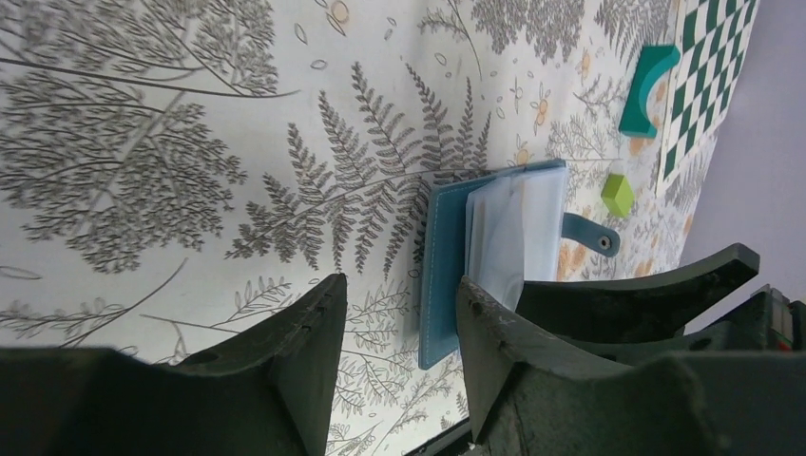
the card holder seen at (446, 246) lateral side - right
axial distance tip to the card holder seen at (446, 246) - 47mm
